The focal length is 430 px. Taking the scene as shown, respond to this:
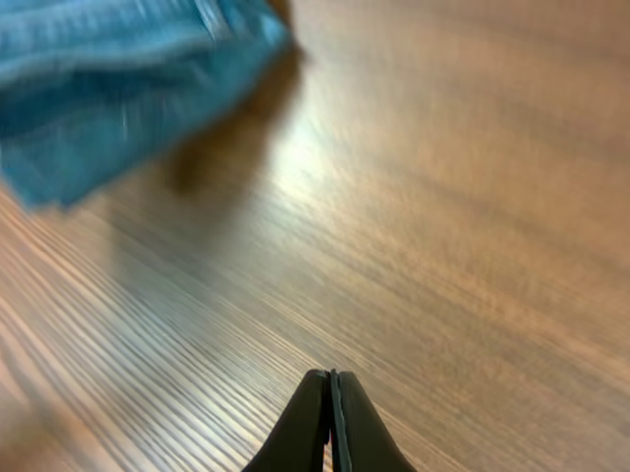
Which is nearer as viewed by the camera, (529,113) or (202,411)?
(529,113)

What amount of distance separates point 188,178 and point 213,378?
151mm

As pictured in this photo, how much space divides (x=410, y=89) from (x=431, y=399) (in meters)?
0.193

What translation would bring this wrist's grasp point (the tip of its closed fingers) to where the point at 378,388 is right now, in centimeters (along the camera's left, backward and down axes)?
(-3.6, -16.6, 6.0)

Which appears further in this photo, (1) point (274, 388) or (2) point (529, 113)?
(1) point (274, 388)

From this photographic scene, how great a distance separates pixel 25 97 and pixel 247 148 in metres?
0.136

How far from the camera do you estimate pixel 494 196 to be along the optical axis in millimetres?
246

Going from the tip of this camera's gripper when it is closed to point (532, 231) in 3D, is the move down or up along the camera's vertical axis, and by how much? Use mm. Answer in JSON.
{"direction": "up", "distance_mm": 37}

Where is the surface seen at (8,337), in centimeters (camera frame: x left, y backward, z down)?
(28.1, -39.8, 9.4)

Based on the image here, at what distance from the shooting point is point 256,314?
0.299 metres

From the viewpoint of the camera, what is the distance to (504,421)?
0.761 ft

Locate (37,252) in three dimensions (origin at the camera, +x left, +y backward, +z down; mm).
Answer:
(253, -394, 15)

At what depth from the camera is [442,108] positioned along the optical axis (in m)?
0.264

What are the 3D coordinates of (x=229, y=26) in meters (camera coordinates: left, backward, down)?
(0.056, -0.277, -0.136)

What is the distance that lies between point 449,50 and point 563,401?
0.711 feet

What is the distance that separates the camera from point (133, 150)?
28.4 cm

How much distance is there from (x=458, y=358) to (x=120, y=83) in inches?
10.39

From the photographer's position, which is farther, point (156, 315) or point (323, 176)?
point (156, 315)

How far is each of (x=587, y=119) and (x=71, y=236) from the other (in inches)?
15.75

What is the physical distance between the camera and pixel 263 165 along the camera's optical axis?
0.310 metres

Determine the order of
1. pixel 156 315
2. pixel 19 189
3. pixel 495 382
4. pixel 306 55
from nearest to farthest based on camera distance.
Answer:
1. pixel 495 382
2. pixel 19 189
3. pixel 306 55
4. pixel 156 315

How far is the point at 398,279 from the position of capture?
0.864ft

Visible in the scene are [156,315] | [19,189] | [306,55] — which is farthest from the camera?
[156,315]

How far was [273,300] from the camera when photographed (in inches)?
11.63

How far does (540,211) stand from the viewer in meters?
0.236

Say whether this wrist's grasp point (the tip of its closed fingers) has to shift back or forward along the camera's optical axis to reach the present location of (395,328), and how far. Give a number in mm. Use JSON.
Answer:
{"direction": "forward", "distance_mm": 166}

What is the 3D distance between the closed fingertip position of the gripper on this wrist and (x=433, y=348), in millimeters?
173
